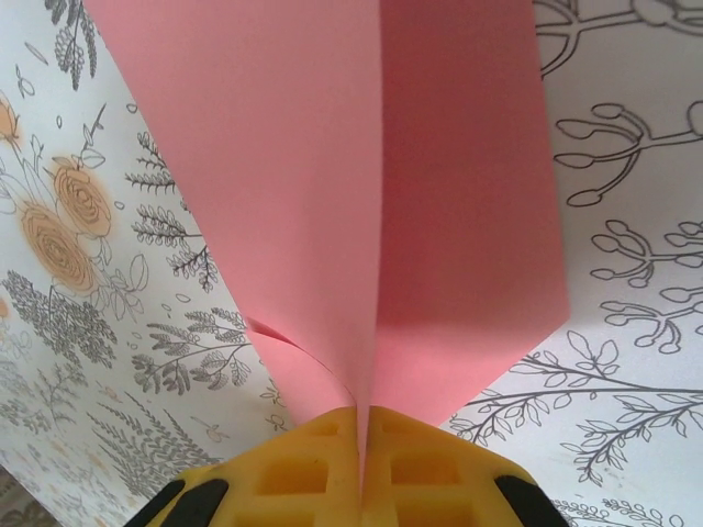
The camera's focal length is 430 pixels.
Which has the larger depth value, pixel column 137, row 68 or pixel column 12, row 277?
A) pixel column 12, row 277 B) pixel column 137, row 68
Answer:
A
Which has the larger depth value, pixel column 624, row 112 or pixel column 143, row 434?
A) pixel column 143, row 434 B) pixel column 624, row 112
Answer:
A
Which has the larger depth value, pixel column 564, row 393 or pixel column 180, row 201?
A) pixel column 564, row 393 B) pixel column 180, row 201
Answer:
B
